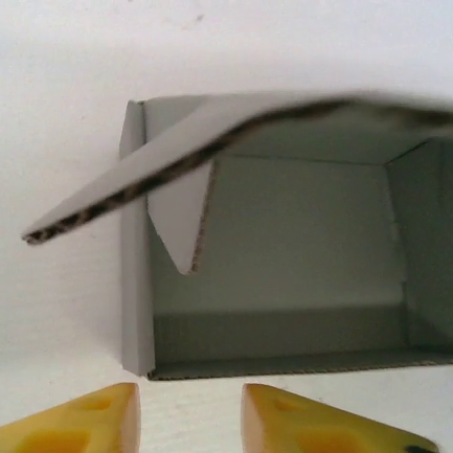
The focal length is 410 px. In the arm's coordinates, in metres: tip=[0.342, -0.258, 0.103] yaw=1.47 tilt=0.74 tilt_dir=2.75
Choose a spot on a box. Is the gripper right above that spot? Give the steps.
Box: at (277, 263)
Where the gripper would land: (149, 381)
Gap right in the picture ≈ 0.061 m
Gap up in the picture ≈ 0.053 m
Picture right, in the arm's axes = (cos(yaw), sin(yaw)) = (cos(1.47), sin(1.47)) = (0.101, 0.995)
Picture up, in the arm's axes = (-sin(yaw), cos(yaw)) = (-0.995, 0.101)
Move = gap right × picture right + gap up × picture up = 0.061 × (0.101, 0.995) + 0.053 × (-0.995, 0.101) = (-0.047, 0.066) m
Target = tip + move = (0.342, -0.258) + (-0.047, 0.066) = (0.295, -0.192) m
Distance to move = √((-0.047)² + 0.066²) = 0.081 m
Lined up (within 0.02 m)? 0.081 ≥ 0.02, so no
